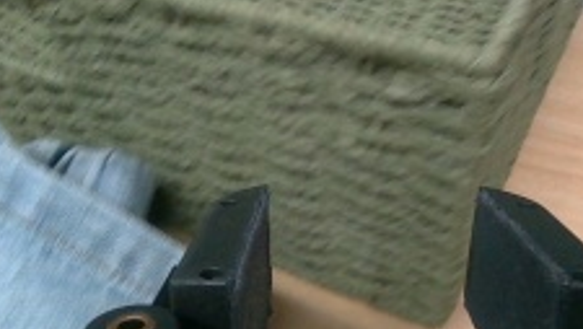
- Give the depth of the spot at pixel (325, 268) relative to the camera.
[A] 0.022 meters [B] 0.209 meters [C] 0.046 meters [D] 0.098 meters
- B
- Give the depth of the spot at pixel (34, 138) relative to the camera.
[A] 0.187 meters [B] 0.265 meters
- B
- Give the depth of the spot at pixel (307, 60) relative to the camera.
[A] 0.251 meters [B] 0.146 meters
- B
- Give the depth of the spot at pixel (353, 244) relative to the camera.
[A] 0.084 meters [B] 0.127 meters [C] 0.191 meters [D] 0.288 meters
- C
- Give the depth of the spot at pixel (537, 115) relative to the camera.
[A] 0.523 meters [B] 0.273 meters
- B
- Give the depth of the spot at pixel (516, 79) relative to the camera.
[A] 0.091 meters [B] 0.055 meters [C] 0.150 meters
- C
